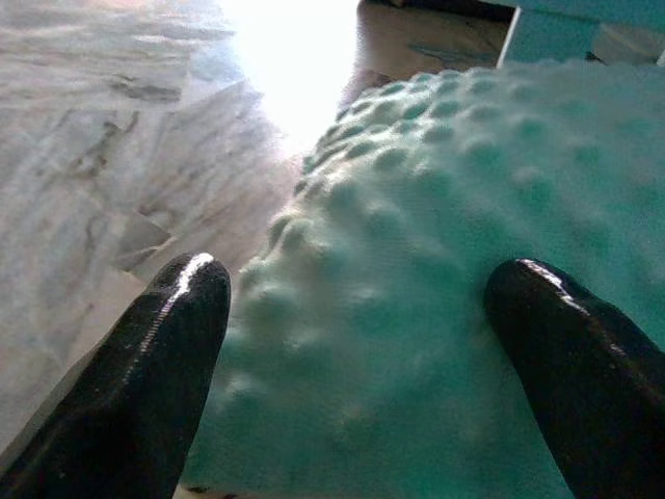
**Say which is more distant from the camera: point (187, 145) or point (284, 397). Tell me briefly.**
point (187, 145)

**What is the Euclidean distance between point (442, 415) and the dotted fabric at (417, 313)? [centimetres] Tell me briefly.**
Somewhere around 2.2cm.

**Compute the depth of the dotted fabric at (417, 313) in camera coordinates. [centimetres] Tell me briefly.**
The dotted fabric at (417, 313) sits about 9.8cm away.

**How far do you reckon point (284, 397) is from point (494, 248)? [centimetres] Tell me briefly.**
Best guess: 6.1cm.

